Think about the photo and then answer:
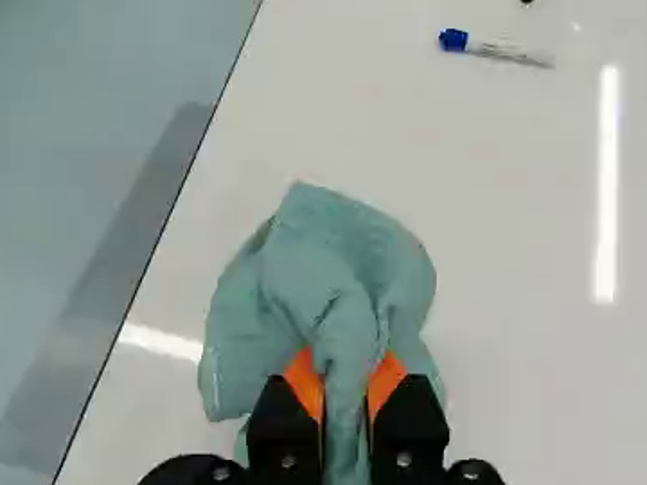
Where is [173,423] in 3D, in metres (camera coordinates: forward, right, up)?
(0.297, -0.107, -0.130)

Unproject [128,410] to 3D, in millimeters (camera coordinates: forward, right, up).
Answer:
(302, -141, -122)

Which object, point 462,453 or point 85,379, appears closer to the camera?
point 462,453

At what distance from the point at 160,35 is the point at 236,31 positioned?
27.3 cm

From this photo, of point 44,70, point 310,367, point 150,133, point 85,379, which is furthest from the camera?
point 44,70

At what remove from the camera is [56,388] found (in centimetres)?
104.5

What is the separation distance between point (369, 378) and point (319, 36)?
44.9 centimetres

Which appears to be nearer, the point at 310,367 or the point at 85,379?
the point at 310,367

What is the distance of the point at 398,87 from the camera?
460mm

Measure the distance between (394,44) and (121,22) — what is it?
158.4 centimetres

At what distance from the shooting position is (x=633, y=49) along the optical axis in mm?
487

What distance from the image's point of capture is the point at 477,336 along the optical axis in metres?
0.32

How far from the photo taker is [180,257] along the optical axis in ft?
1.19

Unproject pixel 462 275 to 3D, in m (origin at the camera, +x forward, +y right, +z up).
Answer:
(0.351, 0.115, -0.029)

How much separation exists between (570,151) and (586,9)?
22.6cm

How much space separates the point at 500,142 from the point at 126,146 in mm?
1288

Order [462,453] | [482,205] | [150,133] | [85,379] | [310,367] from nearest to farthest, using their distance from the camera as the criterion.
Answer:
[310,367] < [462,453] < [482,205] < [85,379] < [150,133]

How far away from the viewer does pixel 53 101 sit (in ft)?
5.00

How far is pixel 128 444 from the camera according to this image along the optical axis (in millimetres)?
290

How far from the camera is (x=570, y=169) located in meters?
0.40

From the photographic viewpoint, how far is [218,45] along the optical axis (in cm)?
163.9

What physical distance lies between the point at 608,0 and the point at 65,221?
4.421 feet

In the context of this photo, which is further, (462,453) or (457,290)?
(457,290)
